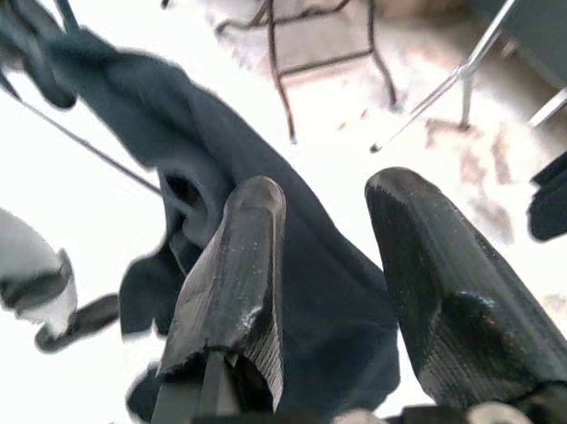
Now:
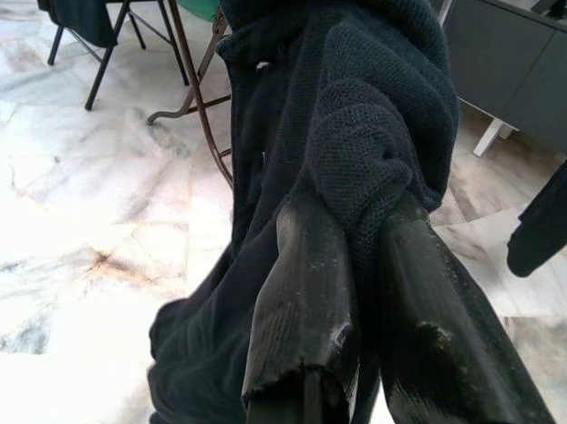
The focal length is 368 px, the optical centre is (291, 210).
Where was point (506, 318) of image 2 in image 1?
hidden
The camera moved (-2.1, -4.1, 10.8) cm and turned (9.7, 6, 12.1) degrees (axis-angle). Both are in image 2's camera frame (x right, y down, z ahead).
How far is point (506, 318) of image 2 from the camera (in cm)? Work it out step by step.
Same point in image 1: hidden, so can't triangulate
Depth ~ 97.8 cm
